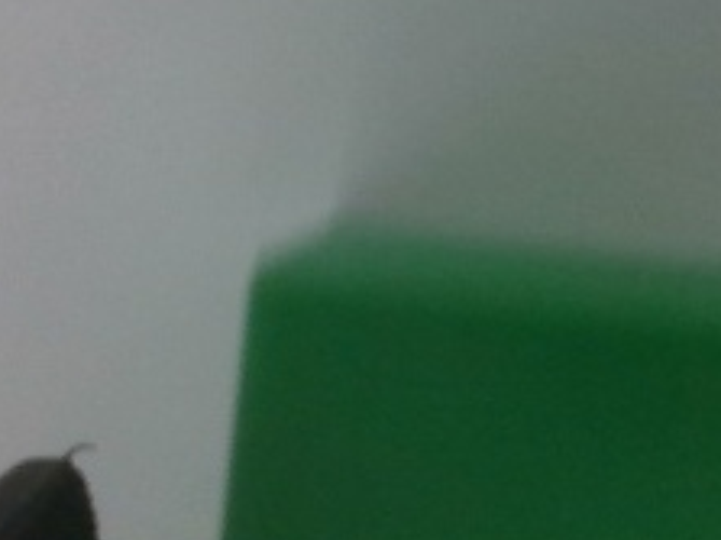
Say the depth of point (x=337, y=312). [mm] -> 171 mm.
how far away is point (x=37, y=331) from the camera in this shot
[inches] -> 7.0 in.
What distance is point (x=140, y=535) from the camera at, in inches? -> 7.0 in.
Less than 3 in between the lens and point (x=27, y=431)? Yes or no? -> No.
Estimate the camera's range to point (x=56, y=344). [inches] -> 7.0 in.
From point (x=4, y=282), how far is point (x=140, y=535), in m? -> 0.034 m.
